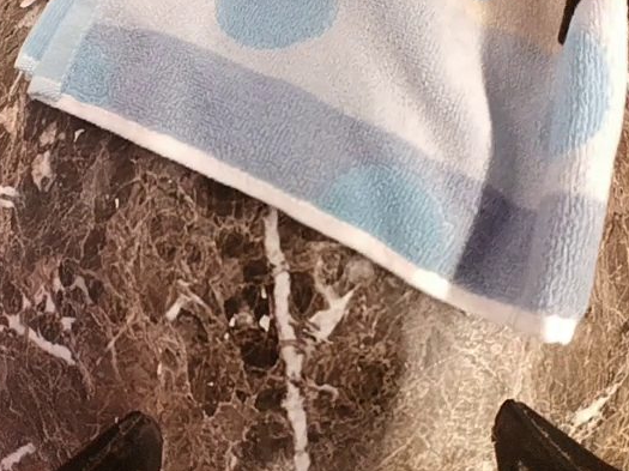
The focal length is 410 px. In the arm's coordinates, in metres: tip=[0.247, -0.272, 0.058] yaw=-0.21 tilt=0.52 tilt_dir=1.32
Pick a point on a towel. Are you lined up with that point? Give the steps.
Towel: at (379, 82)
Where the gripper would land: (325, 384)
Gap right in the image ≈ 0.018 m
Gap up in the image ≈ 0.101 m
Image right, in the arm's axes = (cos(yaw), sin(yaw)) = (cos(-0.21), sin(-0.21)) = (0.978, -0.208)
Image up, in the arm's axes = (-sin(yaw), cos(yaw)) = (0.208, 0.978)
Move = gap right × image right + gap up × image up = 0.018 × (0.978, -0.208) + 0.101 × (0.208, 0.978) = (0.039, 0.095) m
New position = tip + move = (0.247, -0.272) + (0.039, 0.095) = (0.286, -0.177) m
Length of the move = √(0.039² + 0.095²) = 0.103 m
Lined up (within 0.02 m)? 0.103 ≥ 0.02, so no
